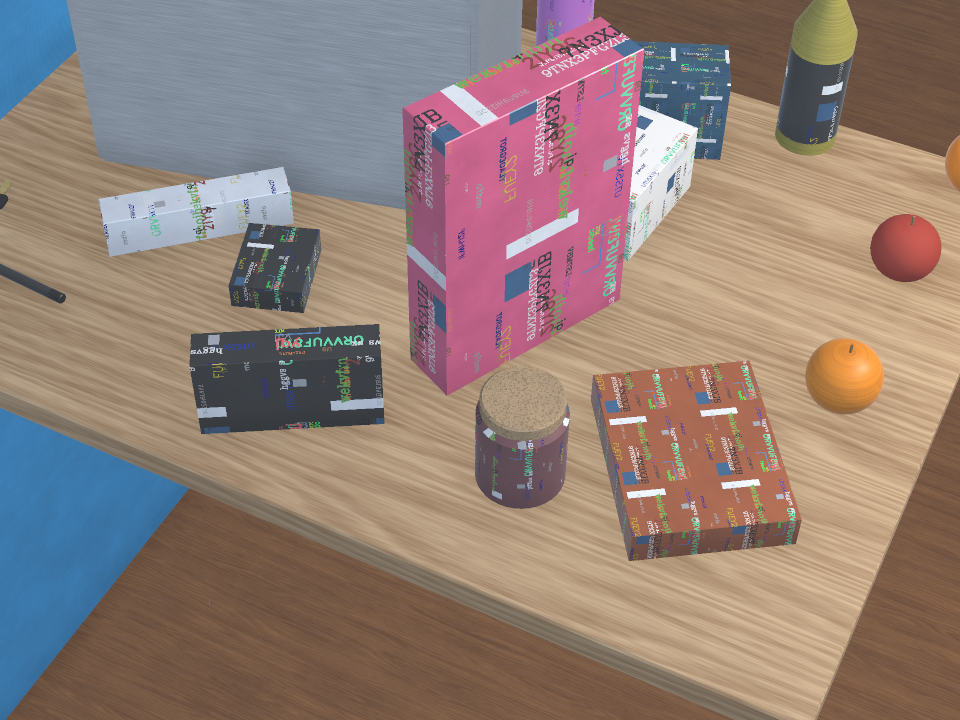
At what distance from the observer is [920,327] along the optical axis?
1.57 meters

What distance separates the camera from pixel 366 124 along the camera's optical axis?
5.271ft

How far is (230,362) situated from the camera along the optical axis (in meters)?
1.41

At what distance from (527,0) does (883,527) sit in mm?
2218

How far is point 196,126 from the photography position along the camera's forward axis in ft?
5.44

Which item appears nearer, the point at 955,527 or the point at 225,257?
the point at 225,257

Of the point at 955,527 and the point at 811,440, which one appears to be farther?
the point at 955,527

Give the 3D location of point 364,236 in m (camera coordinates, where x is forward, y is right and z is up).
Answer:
(1.649, -0.114, 0.121)

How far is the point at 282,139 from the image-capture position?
1.65 meters

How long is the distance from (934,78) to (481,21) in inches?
78.36

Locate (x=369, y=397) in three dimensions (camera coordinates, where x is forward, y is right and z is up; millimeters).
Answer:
(1456, -96, -33)

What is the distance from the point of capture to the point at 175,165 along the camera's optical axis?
1704mm

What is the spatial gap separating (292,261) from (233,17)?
23.1 centimetres

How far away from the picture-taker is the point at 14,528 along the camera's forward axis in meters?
2.14

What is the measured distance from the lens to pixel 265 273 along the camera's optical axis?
1.57 meters

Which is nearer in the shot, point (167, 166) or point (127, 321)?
point (127, 321)

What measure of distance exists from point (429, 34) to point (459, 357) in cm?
29.4
